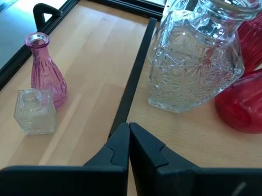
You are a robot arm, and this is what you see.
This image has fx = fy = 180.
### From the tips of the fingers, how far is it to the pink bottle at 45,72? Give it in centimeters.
23.4cm

